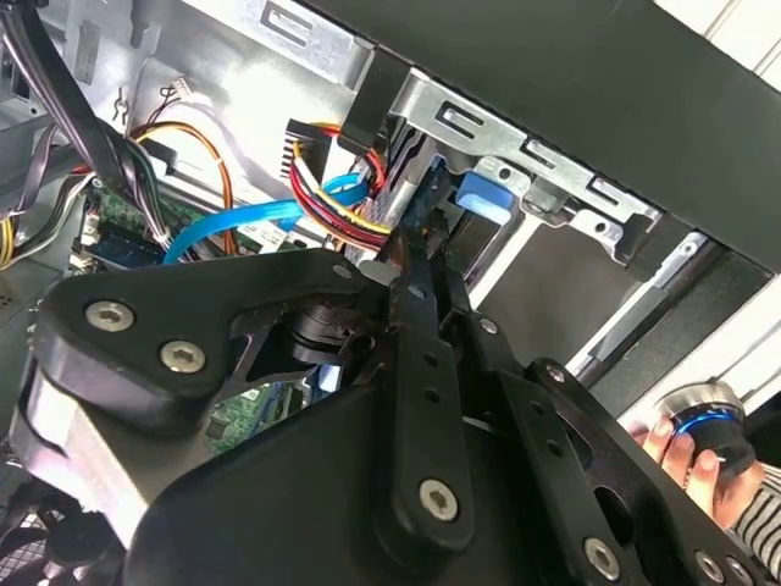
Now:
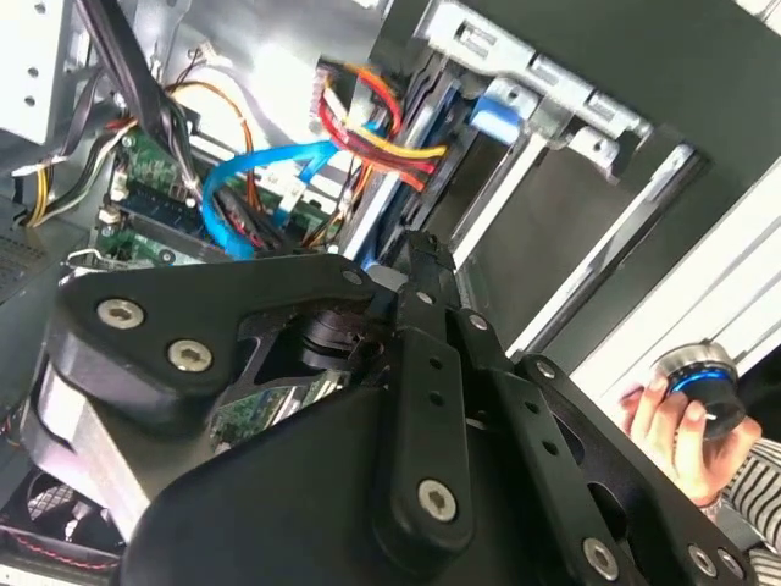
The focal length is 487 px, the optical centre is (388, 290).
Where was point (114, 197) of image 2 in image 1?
[84, 241]
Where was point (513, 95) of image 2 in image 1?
[505, 172]
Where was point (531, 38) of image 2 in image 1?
[522, 125]
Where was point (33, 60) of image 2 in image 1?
out of view
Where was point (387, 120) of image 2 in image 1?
[370, 173]
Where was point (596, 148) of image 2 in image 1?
[599, 228]
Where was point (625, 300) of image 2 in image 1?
[630, 391]
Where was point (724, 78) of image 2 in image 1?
[746, 164]
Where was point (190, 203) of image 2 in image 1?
hidden
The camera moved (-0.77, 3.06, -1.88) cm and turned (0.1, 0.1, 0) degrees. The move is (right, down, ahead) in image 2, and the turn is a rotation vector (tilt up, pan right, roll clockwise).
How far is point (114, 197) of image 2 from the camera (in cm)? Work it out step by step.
Match in image 1: (84, 241)
Lens distortion: small
Corrected for the turn = (84, 241) rotated by (-0.1, -0.1, 0) degrees = (83, 242)
Disparity in y = 242 − 197 = 45 px
Pixels from centre = 242 − 290 = -48 px
Depth = (focal length × move down − pixels from centre × move ahead) ÷ disparity = (487 × 3.06 − (-48) × (-1.88)) ÷ 45 = (1490.22 − 90.24) ÷ 45 = 1399.98 ÷ 45 = 31.1 cm
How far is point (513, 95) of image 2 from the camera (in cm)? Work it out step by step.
Match in image 1: (505, 172)
Lens distortion: small
Corrected for the turn = (505, 172) rotated by (-0.1, -0.1, 0) degrees = (504, 173)
Disparity in y = 173 − 95 = 78 px
Pixels from centre = 173 − 290 = -117 px
Depth = (focal length × move down − pixels from centre × move ahead) ÷ disparity = (487 × 3.06 − (-117) × (-1.88)) ÷ 78 = (1490.22 − 219.96) ÷ 78 = 1270.26 ÷ 78 = 16.3 cm
